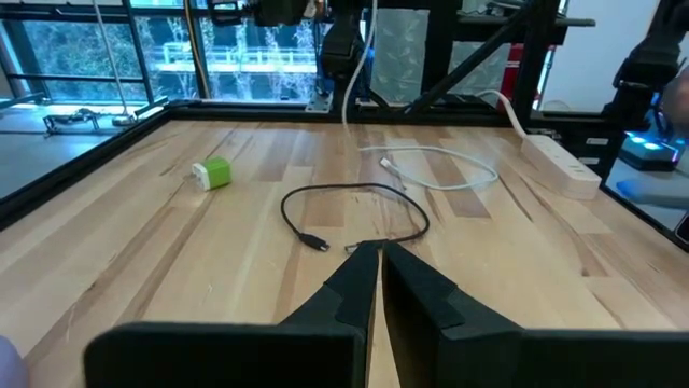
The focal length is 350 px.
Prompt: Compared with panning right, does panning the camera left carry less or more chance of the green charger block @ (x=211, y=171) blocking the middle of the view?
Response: more

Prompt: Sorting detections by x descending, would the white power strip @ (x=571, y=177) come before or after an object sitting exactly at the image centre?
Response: before

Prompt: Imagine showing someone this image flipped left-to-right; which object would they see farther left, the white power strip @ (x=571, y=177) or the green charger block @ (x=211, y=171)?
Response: the white power strip

